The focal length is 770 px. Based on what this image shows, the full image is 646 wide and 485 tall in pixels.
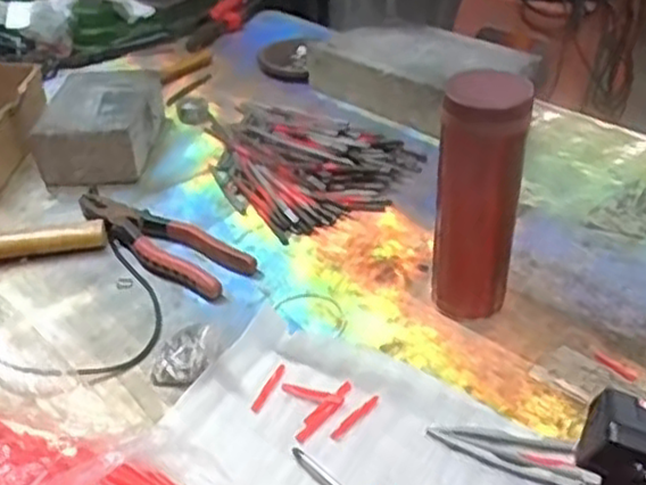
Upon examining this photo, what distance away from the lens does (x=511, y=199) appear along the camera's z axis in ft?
1.81

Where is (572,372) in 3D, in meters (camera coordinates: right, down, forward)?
(0.178, 0.093, 0.542)

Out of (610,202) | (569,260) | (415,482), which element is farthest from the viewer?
(610,202)

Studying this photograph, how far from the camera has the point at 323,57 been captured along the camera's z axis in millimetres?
941

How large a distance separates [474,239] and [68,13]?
78.2 cm

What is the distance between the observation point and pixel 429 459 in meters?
0.49

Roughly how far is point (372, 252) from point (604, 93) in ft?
3.67

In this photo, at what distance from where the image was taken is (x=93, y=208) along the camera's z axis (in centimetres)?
72.2

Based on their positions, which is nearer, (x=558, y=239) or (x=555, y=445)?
(x=555, y=445)

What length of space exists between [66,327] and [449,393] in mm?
308

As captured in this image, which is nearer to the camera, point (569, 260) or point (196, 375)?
point (196, 375)

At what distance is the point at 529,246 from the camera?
0.67 m

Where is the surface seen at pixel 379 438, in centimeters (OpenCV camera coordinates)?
(3.7, 12.9, 50.2)

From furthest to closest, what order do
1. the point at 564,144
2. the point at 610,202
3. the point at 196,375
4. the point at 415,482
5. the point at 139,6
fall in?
the point at 139,6 → the point at 564,144 → the point at 610,202 → the point at 196,375 → the point at 415,482

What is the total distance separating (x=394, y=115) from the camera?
0.88 metres

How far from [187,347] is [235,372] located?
0.136 ft

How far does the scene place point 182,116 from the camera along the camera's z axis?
35.25 inches

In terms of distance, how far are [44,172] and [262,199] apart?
227 millimetres

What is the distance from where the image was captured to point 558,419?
0.51 metres

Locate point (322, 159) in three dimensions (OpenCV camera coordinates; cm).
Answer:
(-0.1, -8.1, 75.5)

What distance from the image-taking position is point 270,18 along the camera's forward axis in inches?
48.87

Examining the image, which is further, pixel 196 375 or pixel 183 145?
pixel 183 145

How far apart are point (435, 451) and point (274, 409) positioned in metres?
0.11
